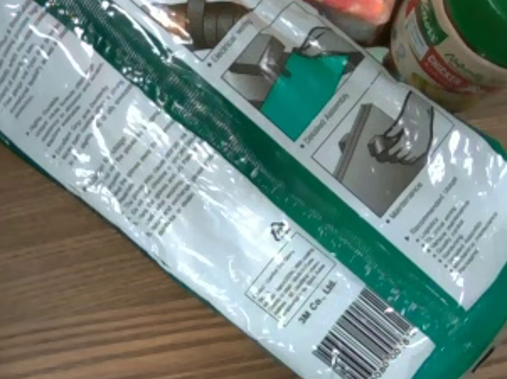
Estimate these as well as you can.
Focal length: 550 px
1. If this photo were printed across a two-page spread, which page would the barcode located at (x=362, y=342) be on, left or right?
Right
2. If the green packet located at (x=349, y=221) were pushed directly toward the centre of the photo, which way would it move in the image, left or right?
Left
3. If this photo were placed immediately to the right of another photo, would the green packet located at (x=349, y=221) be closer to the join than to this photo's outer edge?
No
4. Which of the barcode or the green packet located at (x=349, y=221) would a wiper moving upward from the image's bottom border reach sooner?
The barcode
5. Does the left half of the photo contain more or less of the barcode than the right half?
Less
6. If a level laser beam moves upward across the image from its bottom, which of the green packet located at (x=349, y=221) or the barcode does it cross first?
The barcode
